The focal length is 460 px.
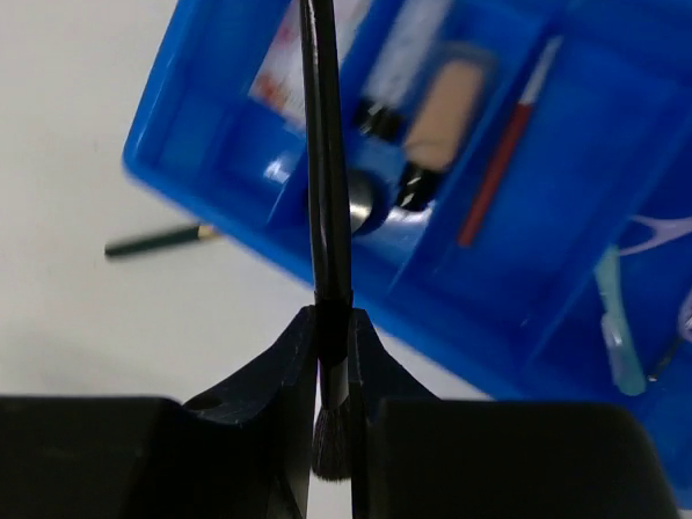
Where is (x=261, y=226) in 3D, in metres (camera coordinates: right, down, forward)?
(-0.049, -0.019, 0.266)

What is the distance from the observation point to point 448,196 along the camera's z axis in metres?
0.271

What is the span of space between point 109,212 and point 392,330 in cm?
26.9

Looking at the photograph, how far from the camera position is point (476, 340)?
10.32 inches

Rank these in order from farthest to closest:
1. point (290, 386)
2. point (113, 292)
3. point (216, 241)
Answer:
point (113, 292) → point (216, 241) → point (290, 386)

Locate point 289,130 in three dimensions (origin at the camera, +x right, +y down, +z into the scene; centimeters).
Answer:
(-3.9, -9.0, 31.6)

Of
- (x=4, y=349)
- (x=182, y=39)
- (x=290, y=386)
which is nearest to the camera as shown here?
(x=290, y=386)

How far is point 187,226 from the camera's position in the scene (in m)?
0.352

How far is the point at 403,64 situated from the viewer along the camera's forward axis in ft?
0.850

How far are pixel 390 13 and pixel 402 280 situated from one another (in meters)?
0.157

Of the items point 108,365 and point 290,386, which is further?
point 108,365

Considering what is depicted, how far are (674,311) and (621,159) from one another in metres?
0.094

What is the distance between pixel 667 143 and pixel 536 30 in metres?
0.100

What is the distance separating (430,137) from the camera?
0.858 ft

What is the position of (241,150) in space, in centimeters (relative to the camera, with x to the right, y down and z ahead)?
(-7.5, -7.9, 32.9)

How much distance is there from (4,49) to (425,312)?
411 millimetres

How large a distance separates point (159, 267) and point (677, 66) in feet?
1.189

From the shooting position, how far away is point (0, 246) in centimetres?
41.1

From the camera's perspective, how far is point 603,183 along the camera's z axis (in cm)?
26.6

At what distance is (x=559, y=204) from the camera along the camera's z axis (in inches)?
10.77

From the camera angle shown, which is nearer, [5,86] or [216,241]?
[216,241]

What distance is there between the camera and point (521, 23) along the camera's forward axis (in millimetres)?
264

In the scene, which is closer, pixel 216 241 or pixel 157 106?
pixel 157 106
